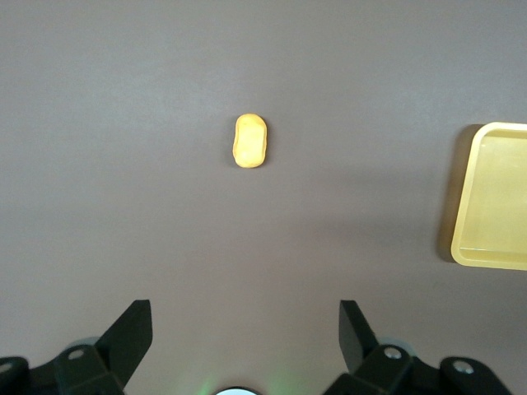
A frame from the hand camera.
The potato, length end to end? Measure in cm. 9.2 cm
I'd like to know the width of the potato. Measure in cm. 5.8 cm
From this vantage point, how far off is the tray? Measure in cm. 59.0 cm
Let me know the depth of the potato. Measure in cm. 53.4 cm
